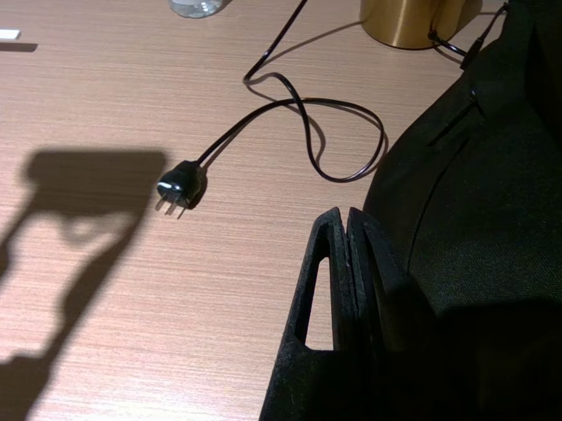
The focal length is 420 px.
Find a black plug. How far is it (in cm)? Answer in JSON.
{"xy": [181, 183], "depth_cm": 35.4}
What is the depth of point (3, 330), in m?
0.315
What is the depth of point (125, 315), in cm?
32.0
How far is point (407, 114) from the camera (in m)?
0.418
